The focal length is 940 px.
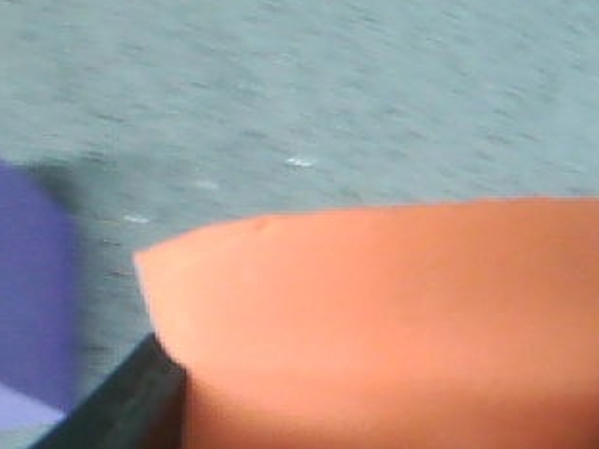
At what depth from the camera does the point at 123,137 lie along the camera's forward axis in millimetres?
305

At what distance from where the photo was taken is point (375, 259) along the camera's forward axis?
105mm

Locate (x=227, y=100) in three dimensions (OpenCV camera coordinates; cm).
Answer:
(-2.3, -4.0, 30.4)

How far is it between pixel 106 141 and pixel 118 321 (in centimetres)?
6.1

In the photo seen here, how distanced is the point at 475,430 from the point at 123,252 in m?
0.20

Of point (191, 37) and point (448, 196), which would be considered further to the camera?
point (191, 37)

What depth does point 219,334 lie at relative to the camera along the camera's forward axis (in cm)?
10.8

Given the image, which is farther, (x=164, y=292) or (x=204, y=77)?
(x=204, y=77)

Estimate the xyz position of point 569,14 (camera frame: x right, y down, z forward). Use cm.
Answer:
(8.6, -6.7, 29.3)

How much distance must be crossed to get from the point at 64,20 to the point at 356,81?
105 millimetres

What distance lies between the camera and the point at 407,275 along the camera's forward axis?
10.5cm

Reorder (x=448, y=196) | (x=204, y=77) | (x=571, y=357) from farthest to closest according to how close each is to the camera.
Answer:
1. (x=204, y=77)
2. (x=448, y=196)
3. (x=571, y=357)

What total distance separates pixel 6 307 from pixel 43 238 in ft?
0.10

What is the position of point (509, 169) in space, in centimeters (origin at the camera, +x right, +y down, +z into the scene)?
(6.3, -1.6, 27.7)

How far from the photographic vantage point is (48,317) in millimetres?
261

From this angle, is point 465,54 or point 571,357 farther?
point 465,54

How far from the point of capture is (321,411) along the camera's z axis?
104mm

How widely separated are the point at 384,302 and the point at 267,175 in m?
0.19

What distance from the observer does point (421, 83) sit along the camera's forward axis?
11.57 inches

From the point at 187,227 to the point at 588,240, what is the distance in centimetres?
19.5

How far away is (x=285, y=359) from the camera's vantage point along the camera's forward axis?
106mm

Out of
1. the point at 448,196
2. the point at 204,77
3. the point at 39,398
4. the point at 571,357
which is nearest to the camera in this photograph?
the point at 571,357

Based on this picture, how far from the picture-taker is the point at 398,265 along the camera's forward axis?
0.344 ft
